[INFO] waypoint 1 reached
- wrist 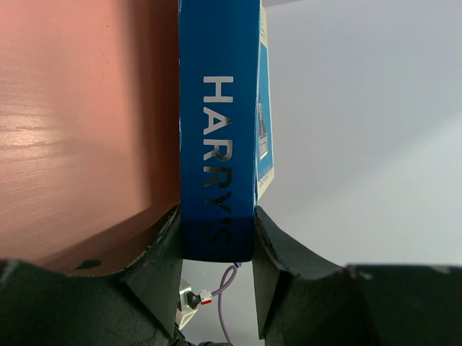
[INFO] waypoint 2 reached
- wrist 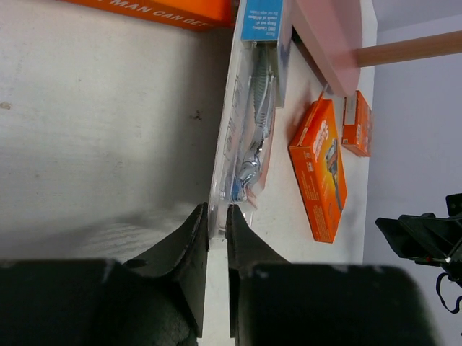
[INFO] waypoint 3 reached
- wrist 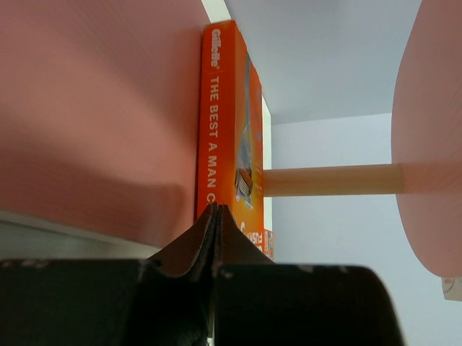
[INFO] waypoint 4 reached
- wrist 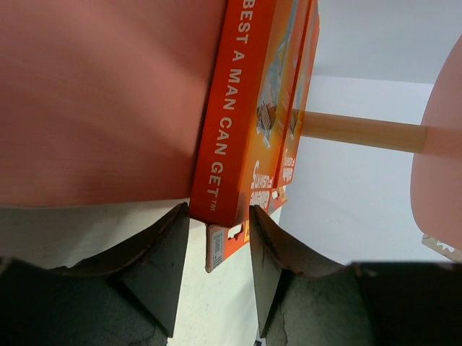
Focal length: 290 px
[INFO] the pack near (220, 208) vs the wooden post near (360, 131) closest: pack
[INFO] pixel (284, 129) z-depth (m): 0.229
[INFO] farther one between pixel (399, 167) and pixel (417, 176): pixel (399, 167)
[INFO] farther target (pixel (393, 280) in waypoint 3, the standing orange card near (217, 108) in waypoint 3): pixel (393, 280) in waypoint 3
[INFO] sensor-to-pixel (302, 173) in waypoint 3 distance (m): 0.287
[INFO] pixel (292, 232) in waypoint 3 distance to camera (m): 0.673
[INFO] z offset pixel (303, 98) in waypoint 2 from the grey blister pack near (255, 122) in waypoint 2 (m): 0.169
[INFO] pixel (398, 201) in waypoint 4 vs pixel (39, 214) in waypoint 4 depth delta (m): 0.563
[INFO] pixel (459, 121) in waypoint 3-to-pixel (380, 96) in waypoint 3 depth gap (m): 0.424
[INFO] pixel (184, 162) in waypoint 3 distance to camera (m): 0.169
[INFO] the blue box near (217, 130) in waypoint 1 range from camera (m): 0.123
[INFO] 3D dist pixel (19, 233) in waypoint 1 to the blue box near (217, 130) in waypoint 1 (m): 0.078
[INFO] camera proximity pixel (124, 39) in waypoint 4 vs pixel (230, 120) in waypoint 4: pixel (124, 39) in waypoint 4
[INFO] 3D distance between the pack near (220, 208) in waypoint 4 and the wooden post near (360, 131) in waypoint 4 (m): 0.229
